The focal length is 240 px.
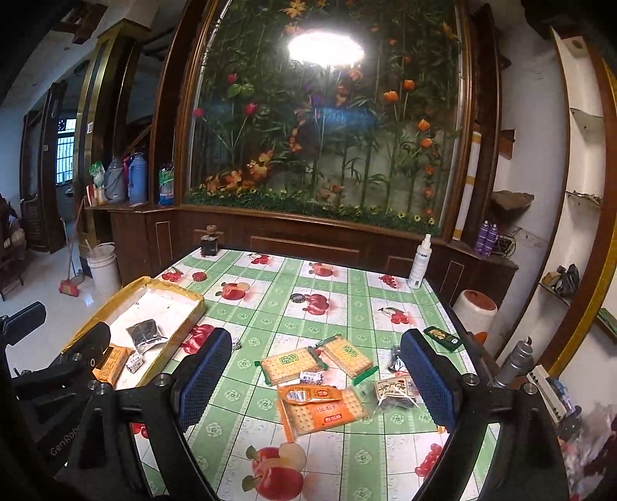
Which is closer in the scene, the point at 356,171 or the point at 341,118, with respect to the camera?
the point at 341,118

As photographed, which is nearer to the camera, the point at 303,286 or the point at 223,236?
the point at 303,286

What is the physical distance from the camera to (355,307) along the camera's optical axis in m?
0.575

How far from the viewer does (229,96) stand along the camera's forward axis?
114.8 cm

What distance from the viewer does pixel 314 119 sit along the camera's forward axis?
3.943ft

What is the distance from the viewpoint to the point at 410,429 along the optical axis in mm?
276

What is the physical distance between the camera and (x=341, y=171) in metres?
1.357

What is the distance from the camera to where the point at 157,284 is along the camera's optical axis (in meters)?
0.467

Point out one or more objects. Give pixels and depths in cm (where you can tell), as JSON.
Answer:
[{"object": "small white wrapped candy", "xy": [311, 377], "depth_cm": 34.2}, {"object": "orange cracker pack", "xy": [324, 414], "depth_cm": 28.1}, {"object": "dark green bar", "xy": [442, 338], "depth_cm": 46.6}, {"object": "dark clear-wrapped packet", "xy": [395, 393]}]

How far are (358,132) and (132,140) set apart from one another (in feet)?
6.660

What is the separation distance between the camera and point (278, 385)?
338 millimetres

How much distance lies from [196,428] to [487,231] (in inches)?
65.53

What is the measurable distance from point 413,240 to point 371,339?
43.00 inches

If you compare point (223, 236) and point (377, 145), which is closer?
point (377, 145)

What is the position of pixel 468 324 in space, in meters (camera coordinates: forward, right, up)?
(1.109, 0.865, -0.331)

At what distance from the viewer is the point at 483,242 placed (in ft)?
4.118

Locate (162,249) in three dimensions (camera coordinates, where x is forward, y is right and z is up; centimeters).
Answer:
(143.8, -108.7, 11.4)

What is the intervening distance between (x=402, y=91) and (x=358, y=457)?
163.8cm
